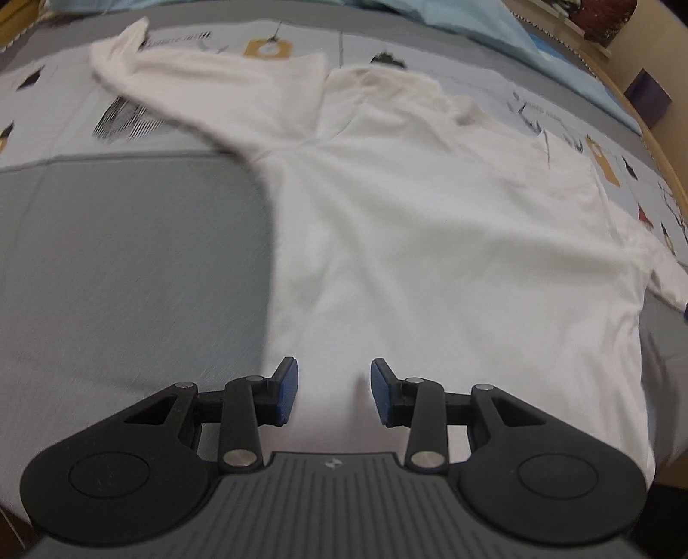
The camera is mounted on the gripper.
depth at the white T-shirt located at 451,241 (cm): 22.8
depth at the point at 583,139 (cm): 41.9
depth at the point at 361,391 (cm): 18.5
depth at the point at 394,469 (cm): 5.7
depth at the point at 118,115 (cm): 23.8
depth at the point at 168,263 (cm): 19.8
